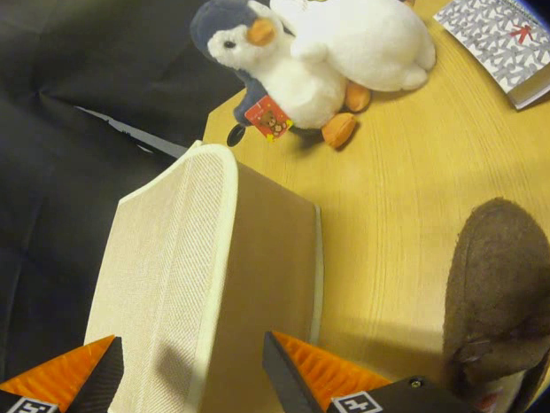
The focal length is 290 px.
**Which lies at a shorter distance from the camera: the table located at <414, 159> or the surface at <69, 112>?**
The table located at <414, 159>.

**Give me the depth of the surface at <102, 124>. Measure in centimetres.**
Approximately 83.3 cm.

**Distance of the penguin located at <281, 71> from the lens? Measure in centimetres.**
Approximately 28.9 cm.

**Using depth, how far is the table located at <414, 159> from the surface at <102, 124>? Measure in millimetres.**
Approximately 953 mm.

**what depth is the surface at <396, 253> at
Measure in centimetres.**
Approximately 25.9 cm.

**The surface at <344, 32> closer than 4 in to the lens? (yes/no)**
No.

